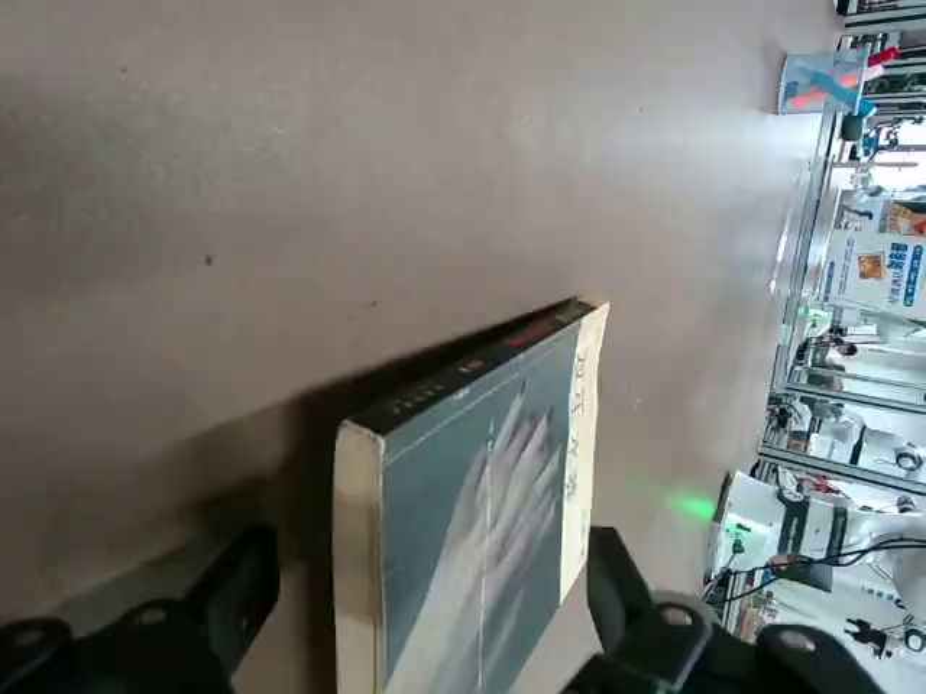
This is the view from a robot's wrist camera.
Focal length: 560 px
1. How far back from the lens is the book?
177 mm
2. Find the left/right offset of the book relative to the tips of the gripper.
Right by 8 mm
